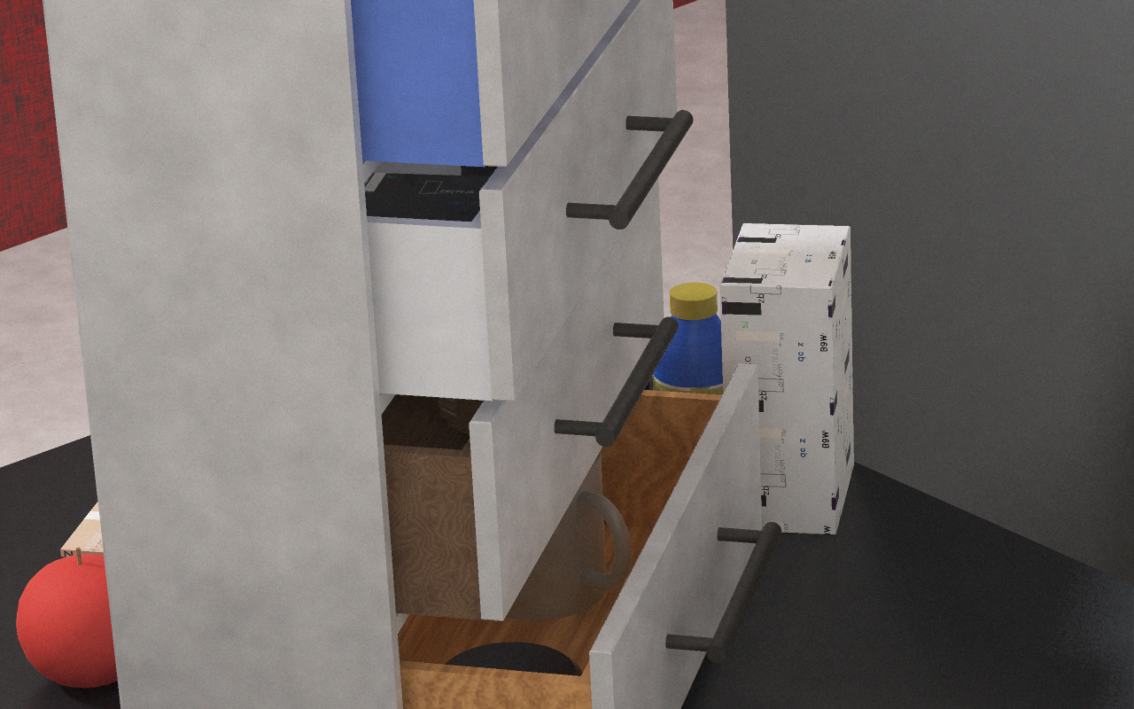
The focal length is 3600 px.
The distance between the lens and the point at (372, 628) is 1.87 meters.
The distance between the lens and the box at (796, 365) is 2.20 meters.
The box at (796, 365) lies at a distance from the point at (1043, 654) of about 0.24 meters.
